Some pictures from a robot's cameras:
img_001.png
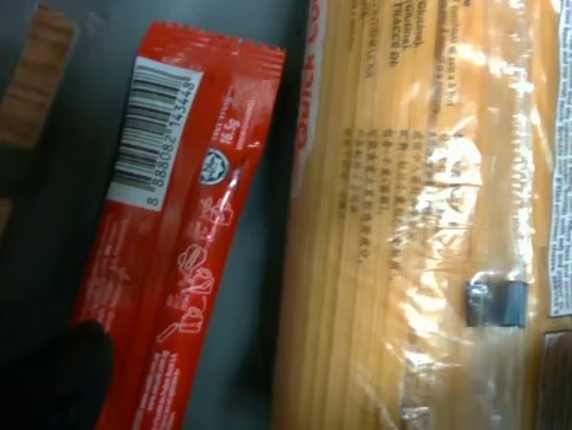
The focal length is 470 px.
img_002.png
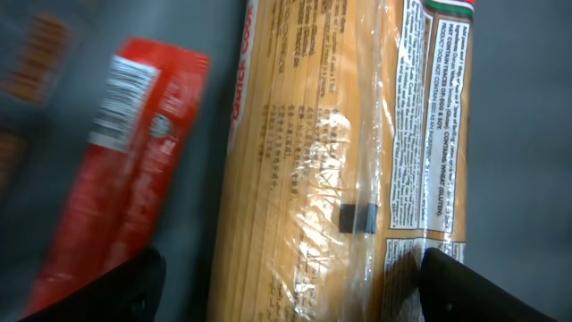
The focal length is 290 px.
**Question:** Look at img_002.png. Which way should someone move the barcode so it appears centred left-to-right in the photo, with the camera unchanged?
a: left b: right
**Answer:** b

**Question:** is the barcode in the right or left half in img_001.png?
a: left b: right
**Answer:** a

